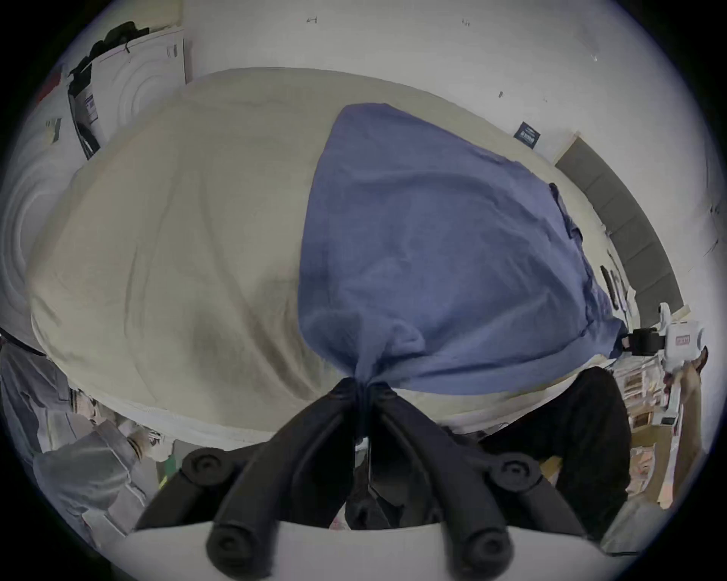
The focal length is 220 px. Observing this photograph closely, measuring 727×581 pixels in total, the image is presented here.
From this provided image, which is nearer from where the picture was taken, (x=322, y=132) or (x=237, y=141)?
(x=237, y=141)

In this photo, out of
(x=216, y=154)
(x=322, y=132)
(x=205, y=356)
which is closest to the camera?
(x=205, y=356)

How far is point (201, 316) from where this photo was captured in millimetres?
121

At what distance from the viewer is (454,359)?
0.526ft

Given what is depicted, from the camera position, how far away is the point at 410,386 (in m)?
0.147

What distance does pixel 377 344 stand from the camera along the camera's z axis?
144 mm

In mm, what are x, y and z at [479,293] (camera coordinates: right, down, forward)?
(112, 2, 190)

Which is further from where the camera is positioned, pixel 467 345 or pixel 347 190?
pixel 347 190

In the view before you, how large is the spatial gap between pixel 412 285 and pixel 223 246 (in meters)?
0.157

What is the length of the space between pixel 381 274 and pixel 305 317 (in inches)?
2.63

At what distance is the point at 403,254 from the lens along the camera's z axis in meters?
0.183

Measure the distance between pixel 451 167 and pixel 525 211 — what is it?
0.509ft

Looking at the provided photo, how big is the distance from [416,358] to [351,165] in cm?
21.3

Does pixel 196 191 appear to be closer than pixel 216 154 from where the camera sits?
Yes

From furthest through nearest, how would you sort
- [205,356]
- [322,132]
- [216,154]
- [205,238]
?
1. [322,132]
2. [216,154]
3. [205,238]
4. [205,356]

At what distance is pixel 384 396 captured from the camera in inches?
3.39

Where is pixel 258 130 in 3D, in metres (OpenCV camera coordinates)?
(-0.150, -0.229, 0.224)

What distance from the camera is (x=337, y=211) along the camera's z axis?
185 mm

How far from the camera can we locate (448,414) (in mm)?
164

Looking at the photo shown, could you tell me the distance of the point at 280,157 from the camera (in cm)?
20.4

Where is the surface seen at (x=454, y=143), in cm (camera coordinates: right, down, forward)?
(17.1, -28.0, 32.0)

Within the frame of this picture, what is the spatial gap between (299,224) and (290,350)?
0.104 meters

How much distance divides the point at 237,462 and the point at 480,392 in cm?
19.7
